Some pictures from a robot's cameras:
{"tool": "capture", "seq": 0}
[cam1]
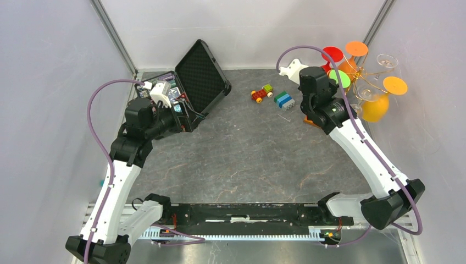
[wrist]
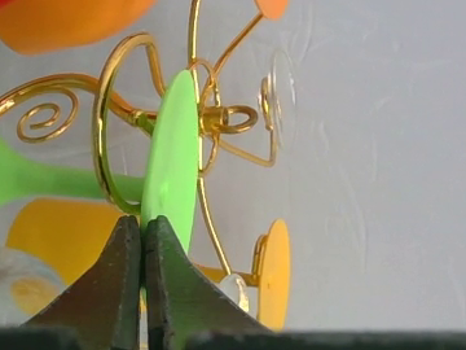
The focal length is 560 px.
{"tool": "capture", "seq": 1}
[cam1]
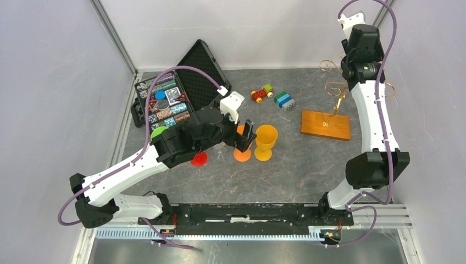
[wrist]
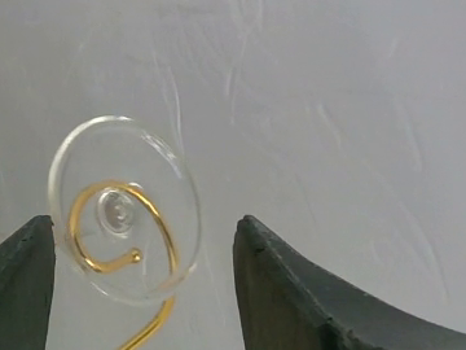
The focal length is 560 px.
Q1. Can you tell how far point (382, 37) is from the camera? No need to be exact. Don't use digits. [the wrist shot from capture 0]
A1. forty-eight centimetres

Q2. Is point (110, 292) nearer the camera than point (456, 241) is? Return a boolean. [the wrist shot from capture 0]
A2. true

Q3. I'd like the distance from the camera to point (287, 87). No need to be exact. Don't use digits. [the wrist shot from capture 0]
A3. forty-nine centimetres

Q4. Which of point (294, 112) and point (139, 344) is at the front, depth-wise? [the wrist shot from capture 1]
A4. point (294, 112)

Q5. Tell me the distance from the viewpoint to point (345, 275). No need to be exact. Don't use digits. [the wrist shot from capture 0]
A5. forty-five centimetres

